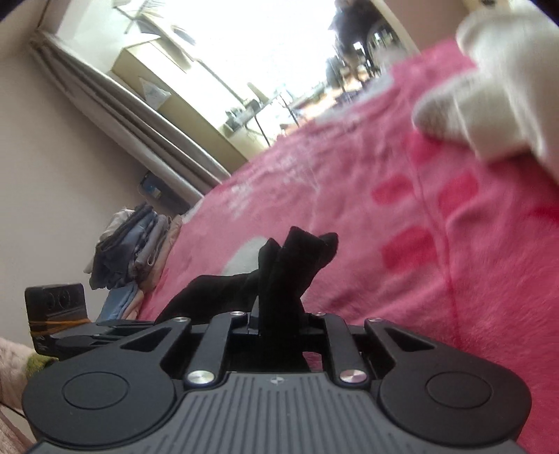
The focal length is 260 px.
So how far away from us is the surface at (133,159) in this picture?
1.676 metres.
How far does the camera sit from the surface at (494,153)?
0.151 metres.
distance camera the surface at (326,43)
2.272 metres.
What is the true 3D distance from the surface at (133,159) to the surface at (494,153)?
2.045 metres.
